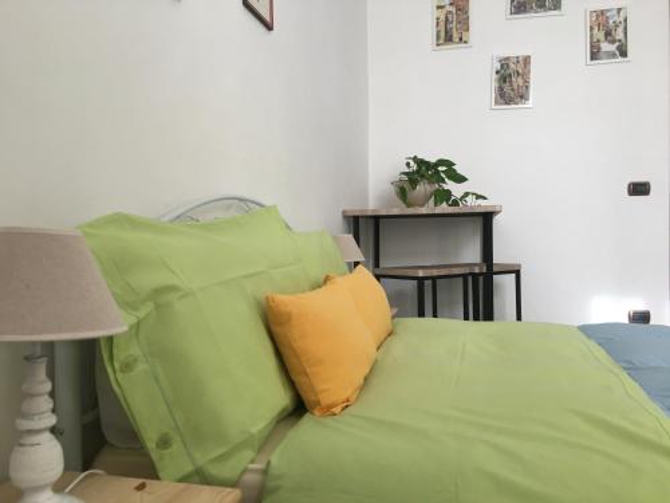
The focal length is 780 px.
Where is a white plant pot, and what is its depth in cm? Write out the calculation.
Location: (416, 193)
Endpoints: (393, 187), (432, 196)
Size in pixels = √((432 − 393)² + (196 − 187)²) = 40 px
Physical size ≈ 17.6 cm
Distance = focal length × physical size ÷ size in pixels = 780 × 17.6 ÷ 40 = 343.2 cm
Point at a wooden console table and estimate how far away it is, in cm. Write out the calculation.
Location: (436, 213)
Endpoints: (345, 209), (492, 252)
Size in pixels = √((492 − 345)² + (252 − 209)²) = 153 px
Physical size ≈ 65.0 cm
Distance = focal length × physical size ÷ size in pixels = 780 × 65.0 ÷ 153 = 331.4 cm
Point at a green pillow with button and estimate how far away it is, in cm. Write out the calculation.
Location: (203, 331)
Endpoints: (194, 482), (208, 224)
Size in pixels = √((208 − 194)² + (482 − 224)²) = 258 px
Physical size ≈ 50.4 cm
Distance = focal length × physical size ÷ size in pixels = 780 × 50.4 ÷ 258 = 152.4 cm
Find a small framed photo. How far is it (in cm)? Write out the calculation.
Location: (607, 35)
Endpoints: (606, 62), (609, 7)
Size in pixels = √((609 − 606)² + (62 − 7)²) = 55 px
Physical size ≈ 24.9 cm
Distance = focal length × physical size ÷ size in pixels = 780 × 24.9 ÷ 55 = 353.1 cm
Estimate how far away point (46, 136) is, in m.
1.560
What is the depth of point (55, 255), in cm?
127.2
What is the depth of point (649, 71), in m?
3.495
